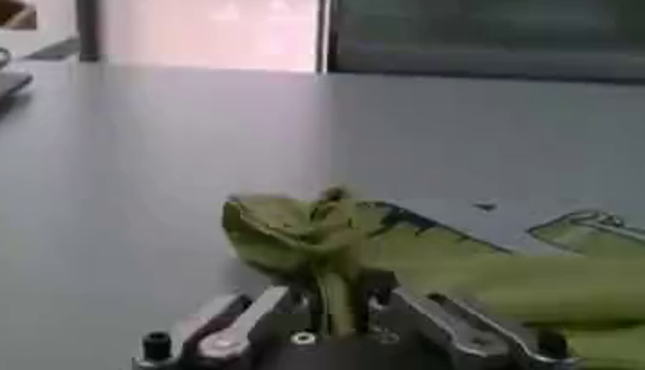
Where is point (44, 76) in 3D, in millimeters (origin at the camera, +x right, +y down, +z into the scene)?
(-260, -101, 538)

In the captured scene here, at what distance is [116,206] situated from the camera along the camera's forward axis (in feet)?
0.975

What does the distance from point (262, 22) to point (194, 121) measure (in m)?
1.325

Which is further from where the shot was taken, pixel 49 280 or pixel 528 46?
pixel 528 46

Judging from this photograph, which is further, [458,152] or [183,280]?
[458,152]

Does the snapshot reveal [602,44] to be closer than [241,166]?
No

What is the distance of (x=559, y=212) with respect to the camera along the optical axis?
1.050 feet

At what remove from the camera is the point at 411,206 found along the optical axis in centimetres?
31.5

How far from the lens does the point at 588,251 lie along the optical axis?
0.910 feet

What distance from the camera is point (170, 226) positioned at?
0.282 meters

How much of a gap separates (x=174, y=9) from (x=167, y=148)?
1435 mm

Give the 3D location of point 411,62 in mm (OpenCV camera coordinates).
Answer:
(169, -236, 1136)

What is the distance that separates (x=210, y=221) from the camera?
29.1 centimetres

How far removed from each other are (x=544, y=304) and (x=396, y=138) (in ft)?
0.729

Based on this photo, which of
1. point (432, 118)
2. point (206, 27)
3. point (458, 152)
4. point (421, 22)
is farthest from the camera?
point (206, 27)

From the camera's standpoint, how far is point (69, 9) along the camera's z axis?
1706mm

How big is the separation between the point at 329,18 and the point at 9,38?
1.692 feet

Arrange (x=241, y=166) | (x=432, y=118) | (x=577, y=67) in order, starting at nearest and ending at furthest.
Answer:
(x=241, y=166) → (x=432, y=118) → (x=577, y=67)

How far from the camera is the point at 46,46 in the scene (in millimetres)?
682

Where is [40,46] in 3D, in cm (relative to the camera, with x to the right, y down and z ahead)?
(-33.4, -16.4, 67.9)

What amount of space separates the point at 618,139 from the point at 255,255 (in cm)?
33.2

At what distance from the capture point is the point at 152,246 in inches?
10.36

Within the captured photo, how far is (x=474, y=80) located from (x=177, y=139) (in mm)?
341
